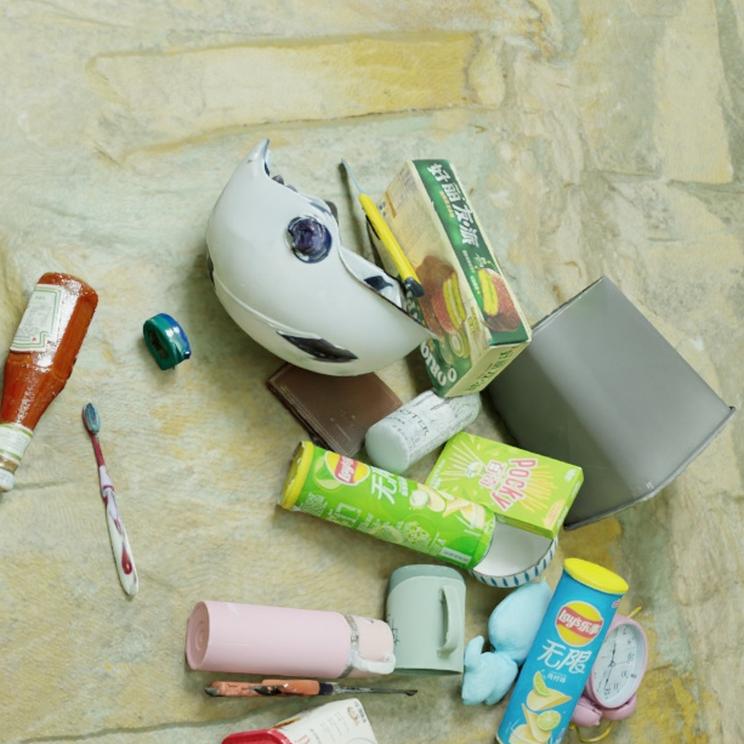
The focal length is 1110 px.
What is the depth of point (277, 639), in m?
1.044
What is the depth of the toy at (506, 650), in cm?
121.6
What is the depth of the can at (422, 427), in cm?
120.4
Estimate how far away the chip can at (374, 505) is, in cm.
114.4
